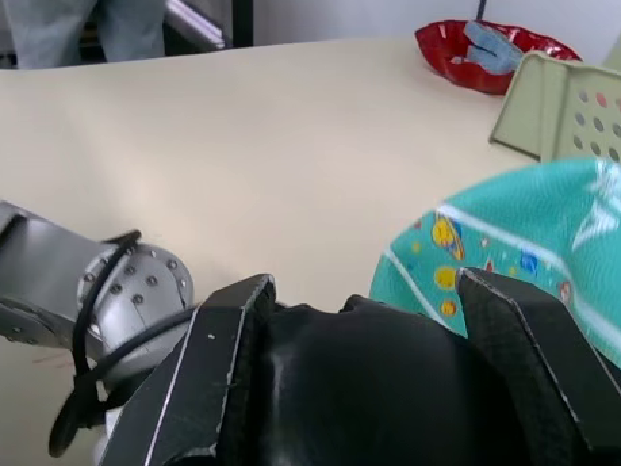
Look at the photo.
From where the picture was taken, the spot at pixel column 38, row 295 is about 10in away.
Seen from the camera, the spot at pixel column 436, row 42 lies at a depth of 30in.
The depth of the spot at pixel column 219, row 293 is 3in.
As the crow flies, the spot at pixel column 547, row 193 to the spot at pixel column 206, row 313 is 8in.
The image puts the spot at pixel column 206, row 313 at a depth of 3in.
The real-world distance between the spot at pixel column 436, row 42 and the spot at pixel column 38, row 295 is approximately 27in.
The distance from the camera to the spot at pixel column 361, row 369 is 3in.
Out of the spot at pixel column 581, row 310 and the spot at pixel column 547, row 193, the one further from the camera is the spot at pixel column 547, row 193.
